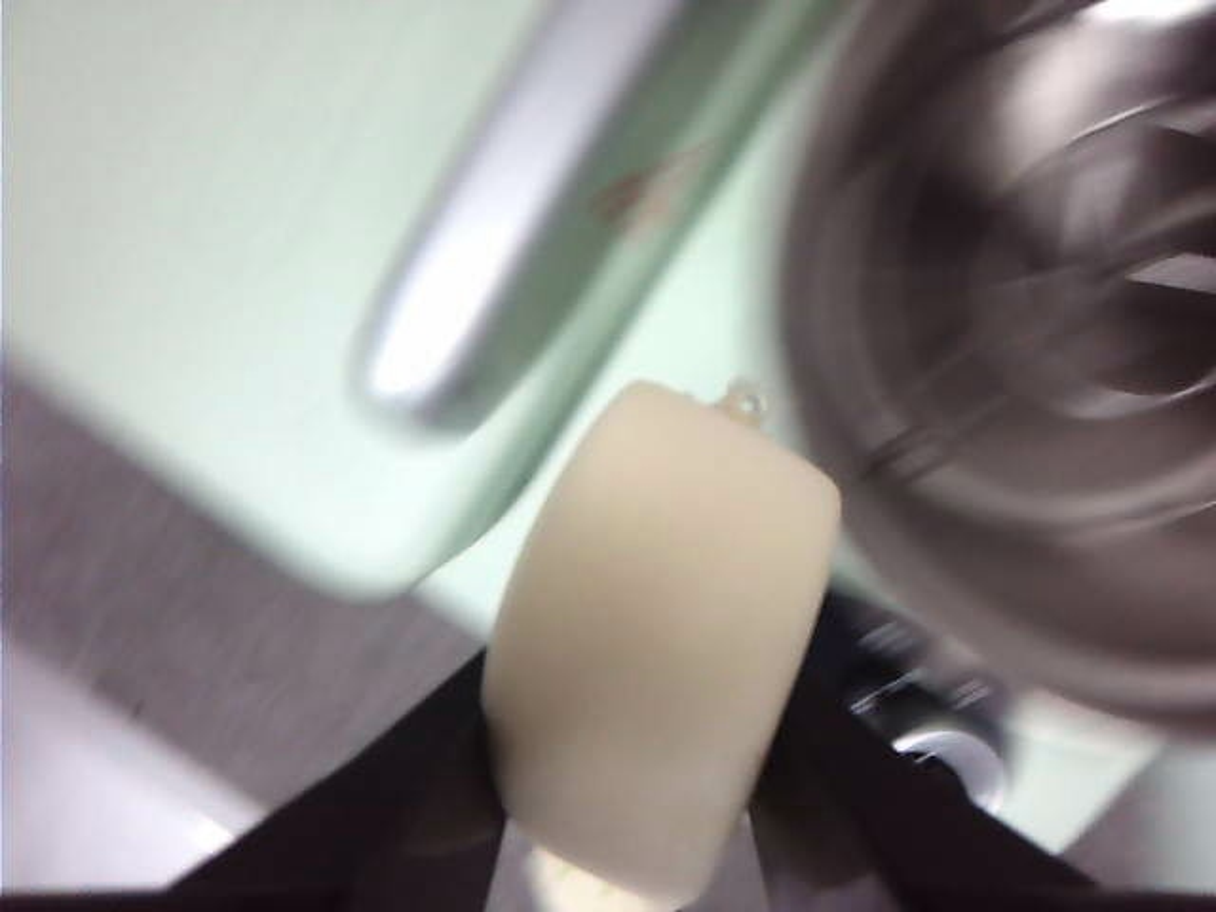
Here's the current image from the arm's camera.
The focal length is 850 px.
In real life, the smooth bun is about 51 millimetres long.
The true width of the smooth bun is 31 millimetres.
